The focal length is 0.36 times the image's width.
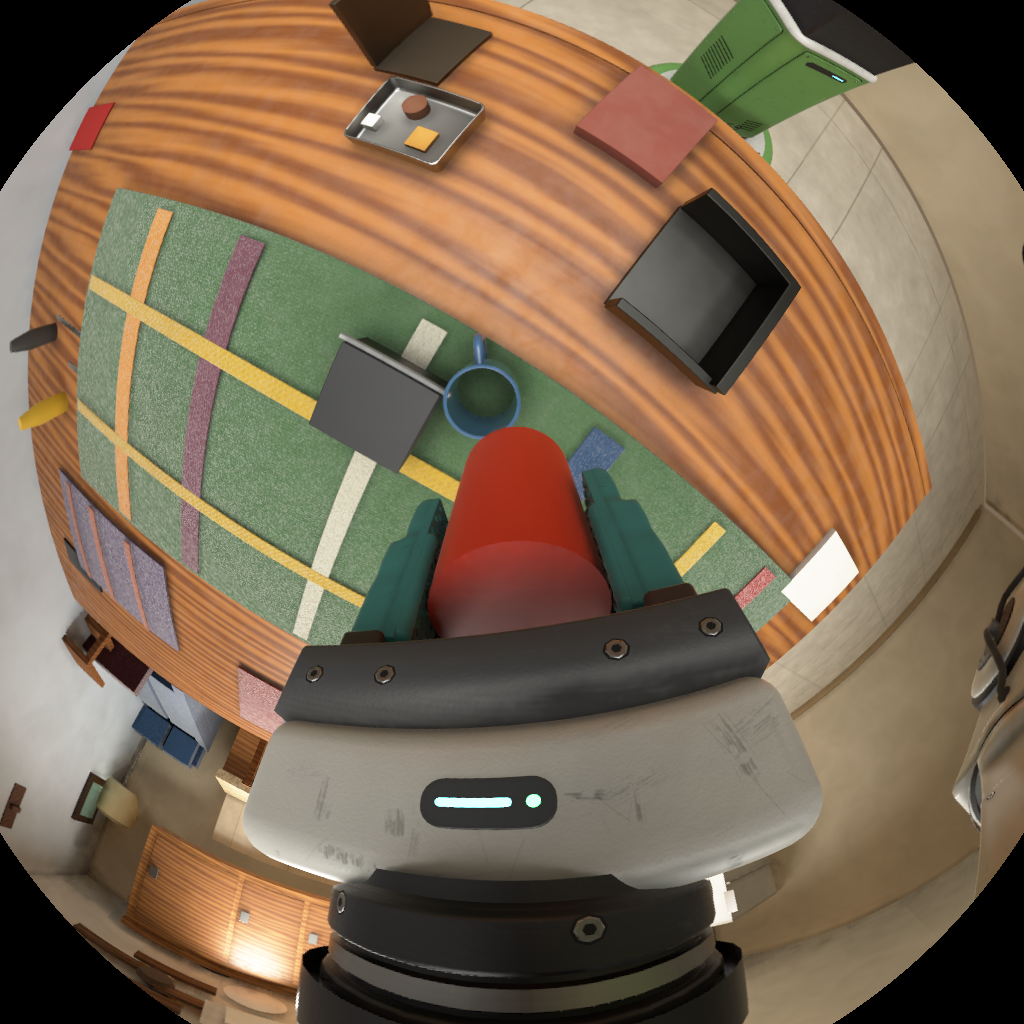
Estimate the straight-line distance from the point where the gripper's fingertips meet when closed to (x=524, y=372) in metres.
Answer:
0.364

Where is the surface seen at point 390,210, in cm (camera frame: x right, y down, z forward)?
(-16.6, -41.1, 35.7)

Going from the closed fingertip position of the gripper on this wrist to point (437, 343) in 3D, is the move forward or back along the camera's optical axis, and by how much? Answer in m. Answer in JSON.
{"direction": "forward", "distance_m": 0.285}

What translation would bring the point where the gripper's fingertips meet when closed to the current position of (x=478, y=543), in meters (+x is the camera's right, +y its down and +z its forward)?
(-0.011, 0.008, -0.057)

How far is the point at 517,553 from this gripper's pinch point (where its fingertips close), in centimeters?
6.0

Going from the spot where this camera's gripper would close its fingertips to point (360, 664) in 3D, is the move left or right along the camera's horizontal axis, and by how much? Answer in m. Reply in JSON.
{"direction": "left", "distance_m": 0.033}

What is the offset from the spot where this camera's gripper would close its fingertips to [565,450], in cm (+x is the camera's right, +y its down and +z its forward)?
(7.6, -9.0, 36.8)

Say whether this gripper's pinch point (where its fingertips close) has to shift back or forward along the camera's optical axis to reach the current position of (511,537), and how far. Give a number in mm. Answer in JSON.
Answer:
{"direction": "back", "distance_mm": 59}

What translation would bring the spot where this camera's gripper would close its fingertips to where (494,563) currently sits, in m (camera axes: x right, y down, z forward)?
(-0.007, 0.013, -0.057)

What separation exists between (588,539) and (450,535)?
1.70 inches

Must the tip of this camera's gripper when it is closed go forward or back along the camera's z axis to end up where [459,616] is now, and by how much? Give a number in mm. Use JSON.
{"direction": "back", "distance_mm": 46}

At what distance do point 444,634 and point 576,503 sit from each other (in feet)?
0.211

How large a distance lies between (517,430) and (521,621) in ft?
0.322

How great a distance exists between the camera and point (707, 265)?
379 mm

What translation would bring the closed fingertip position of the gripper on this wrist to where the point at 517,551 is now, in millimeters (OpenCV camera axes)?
(0, 10, -59)

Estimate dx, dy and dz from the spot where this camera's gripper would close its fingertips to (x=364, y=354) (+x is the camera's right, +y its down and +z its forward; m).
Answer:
(-0.174, -0.184, 0.221)

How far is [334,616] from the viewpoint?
702mm

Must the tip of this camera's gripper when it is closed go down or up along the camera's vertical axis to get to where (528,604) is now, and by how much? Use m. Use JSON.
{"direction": "down", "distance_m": 0.027}

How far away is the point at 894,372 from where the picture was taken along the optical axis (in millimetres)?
420

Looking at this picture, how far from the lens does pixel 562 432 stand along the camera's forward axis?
50.8cm
